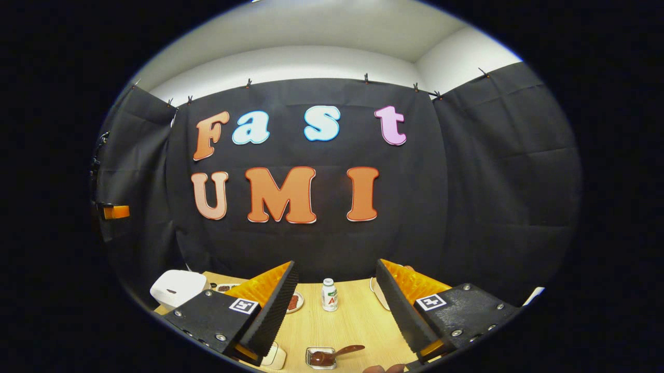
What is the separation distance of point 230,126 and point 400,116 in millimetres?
1020

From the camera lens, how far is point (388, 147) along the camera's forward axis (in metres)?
0.85

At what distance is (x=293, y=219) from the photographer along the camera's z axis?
79.1 centimetres

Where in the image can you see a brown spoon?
(348, 350)

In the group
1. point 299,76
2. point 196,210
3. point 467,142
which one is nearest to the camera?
point 467,142

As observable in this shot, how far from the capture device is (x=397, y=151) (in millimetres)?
859

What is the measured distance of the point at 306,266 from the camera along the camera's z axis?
79.5 centimetres

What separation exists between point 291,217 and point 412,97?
1.17 m

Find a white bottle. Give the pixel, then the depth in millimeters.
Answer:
(328, 294), 462 millimeters

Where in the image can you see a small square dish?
(313, 349)

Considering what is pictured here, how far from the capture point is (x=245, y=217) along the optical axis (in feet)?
2.55

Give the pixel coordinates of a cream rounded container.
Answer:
[274,356]

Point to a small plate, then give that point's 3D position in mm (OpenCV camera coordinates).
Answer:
(294, 302), at (-157, 531, 530)

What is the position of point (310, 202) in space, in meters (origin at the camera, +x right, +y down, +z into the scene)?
(-0.105, 0.072, 0.803)

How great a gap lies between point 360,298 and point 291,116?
3.476 feet

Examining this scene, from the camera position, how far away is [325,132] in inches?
32.37

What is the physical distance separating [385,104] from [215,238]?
1385 millimetres

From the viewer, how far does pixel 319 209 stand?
81.0 cm

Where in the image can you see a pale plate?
[378,292]

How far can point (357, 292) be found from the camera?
0.61 metres

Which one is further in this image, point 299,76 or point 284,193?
point 299,76

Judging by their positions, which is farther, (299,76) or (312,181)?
(299,76)

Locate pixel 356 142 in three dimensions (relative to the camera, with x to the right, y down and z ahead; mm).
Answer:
(125, -279, 834)
